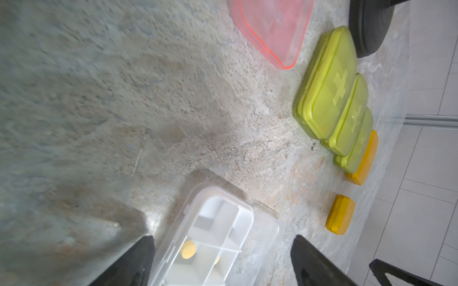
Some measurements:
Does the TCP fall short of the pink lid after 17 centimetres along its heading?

no

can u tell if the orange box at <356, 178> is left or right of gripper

right

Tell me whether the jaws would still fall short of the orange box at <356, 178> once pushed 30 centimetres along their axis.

no

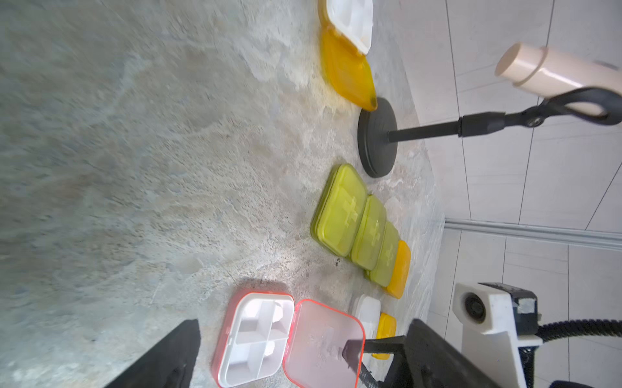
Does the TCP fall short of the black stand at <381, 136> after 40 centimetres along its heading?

no

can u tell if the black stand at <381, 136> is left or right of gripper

right

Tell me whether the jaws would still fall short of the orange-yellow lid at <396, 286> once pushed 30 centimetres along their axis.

no

